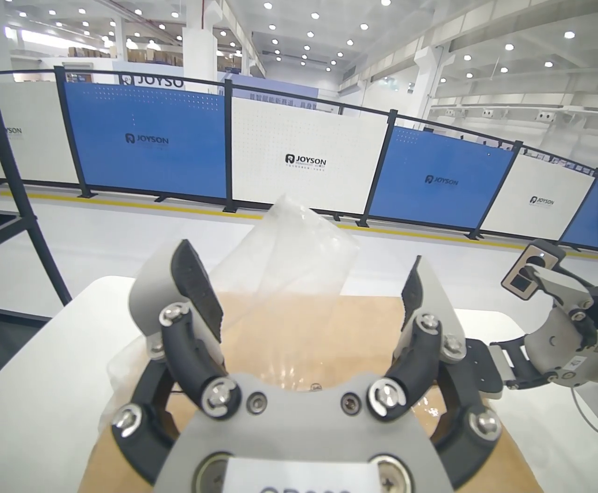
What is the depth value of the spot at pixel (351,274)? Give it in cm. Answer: 174.1cm
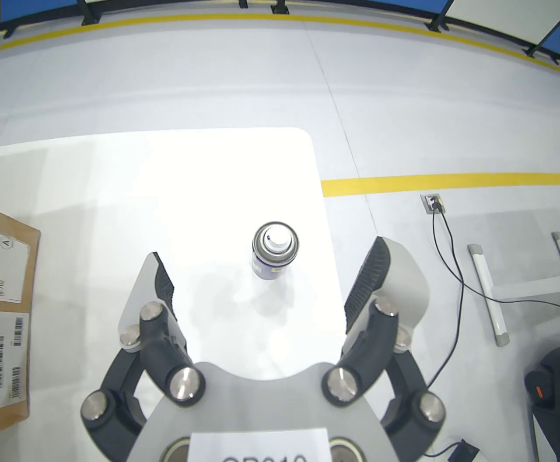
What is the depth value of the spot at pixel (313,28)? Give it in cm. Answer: 159.8cm
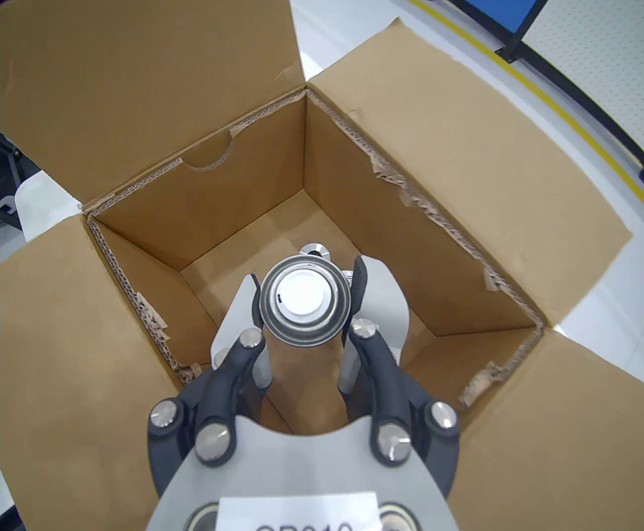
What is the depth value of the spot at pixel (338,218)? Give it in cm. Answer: 34.3cm
